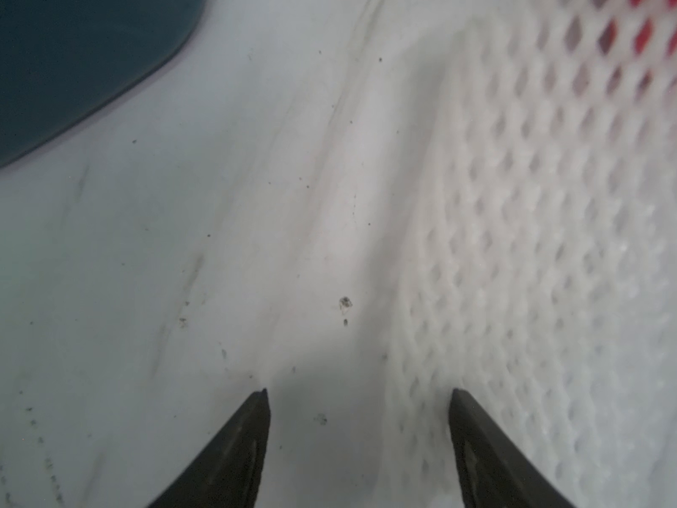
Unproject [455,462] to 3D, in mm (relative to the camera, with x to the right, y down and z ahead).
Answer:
(41, 69, 99)

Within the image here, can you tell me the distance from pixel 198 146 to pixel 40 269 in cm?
7.0

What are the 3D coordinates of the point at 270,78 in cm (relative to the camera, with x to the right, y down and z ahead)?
(-2.4, -5.8, 10.2)

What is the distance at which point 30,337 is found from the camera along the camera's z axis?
0.111 metres

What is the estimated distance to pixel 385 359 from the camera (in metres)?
0.102

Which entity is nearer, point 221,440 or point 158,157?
point 221,440

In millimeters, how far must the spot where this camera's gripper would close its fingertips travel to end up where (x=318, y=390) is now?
17

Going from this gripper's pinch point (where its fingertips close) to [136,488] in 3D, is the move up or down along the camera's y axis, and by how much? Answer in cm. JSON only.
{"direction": "down", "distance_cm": 3.0}

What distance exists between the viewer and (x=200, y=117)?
105 millimetres

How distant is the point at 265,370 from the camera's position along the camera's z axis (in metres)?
0.105

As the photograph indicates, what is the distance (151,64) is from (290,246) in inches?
2.85

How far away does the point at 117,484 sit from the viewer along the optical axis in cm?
10.9

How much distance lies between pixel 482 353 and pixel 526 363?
0.014 metres

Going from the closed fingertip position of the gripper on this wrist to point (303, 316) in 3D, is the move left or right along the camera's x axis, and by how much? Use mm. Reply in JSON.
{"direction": "left", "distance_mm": 20}

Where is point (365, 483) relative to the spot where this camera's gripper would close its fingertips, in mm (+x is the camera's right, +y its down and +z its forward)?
(2, 29, 7)

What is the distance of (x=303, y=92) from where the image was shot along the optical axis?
0.101 metres

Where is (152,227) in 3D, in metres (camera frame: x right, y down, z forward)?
(-0.066, -0.009, 0.107)

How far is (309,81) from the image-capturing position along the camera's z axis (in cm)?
10.1

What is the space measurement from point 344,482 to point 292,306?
0.062 metres

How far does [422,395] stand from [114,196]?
128 millimetres

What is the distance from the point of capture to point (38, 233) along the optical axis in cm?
11.0

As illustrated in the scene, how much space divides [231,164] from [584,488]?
16.1 cm

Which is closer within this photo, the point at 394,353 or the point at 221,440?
the point at 221,440

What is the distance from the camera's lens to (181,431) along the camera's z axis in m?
0.107
